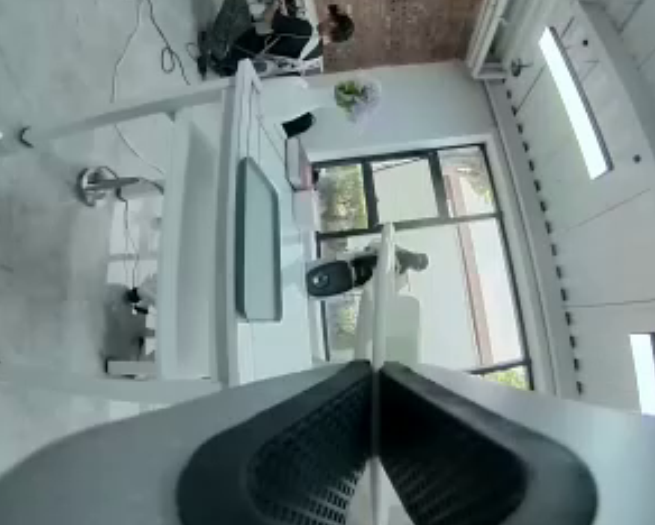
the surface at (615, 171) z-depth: 1.90 m.
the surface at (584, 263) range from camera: 2.53 m.
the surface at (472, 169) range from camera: 3.77 m.
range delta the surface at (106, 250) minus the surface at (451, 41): -2.07 m.
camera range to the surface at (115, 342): 1.30 m.
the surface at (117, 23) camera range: 1.22 m.
